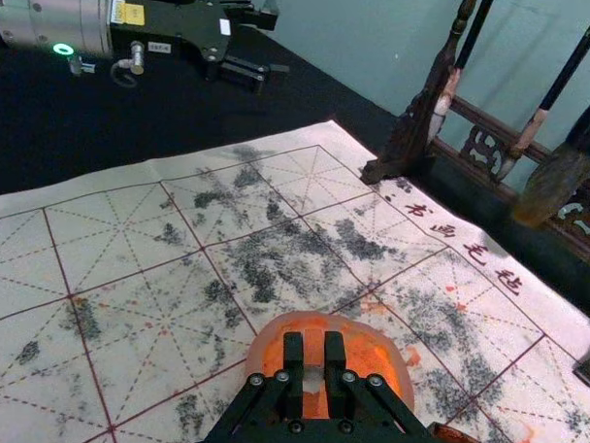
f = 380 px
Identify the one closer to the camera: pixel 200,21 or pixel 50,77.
Pixel 200,21.
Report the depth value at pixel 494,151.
Around 0.340 metres.
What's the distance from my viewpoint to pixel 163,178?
Around 0.375 metres.
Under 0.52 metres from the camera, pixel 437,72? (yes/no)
Yes.
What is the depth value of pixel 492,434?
Around 0.234 metres.
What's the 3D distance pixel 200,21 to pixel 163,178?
Around 0.146 metres.
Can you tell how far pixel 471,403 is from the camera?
Around 0.246 metres.
